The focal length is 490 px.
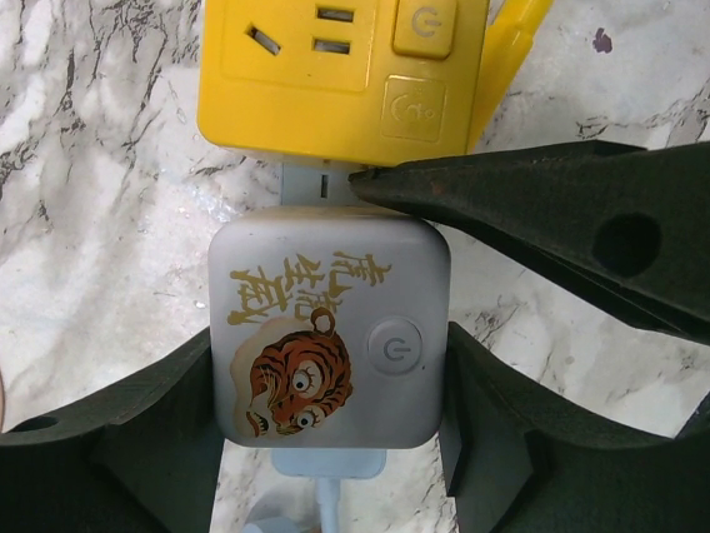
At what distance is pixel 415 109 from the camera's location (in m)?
0.105

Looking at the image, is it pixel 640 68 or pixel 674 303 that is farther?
pixel 640 68

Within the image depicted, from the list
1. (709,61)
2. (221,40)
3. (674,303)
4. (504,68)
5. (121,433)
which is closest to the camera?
(674,303)

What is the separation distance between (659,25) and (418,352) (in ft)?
0.580

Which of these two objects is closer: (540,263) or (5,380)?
(540,263)

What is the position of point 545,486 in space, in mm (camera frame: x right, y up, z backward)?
(25, -28, -62)

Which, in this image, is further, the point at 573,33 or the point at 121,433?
the point at 573,33

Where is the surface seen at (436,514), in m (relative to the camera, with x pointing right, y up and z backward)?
(0.038, -0.115, -0.224)

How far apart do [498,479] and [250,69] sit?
9.3cm

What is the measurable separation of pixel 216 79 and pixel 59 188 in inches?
4.50

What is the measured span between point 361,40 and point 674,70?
163 mm

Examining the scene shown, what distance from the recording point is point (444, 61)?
10.4cm

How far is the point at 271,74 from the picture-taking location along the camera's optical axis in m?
0.104

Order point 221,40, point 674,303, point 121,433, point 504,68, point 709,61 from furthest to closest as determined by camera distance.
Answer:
point 709,61 > point 504,68 > point 221,40 > point 121,433 > point 674,303

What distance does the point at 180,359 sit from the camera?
0.112 meters

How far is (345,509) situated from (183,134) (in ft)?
0.570

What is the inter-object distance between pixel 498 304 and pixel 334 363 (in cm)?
11.4

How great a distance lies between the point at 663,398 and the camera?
22.4 centimetres

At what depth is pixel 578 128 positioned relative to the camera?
0.650 ft

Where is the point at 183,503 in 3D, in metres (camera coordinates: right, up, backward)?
(-0.036, -0.050, -0.102)

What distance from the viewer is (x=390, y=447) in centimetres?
12.1

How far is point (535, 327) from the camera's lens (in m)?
0.212

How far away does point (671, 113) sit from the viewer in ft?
0.658
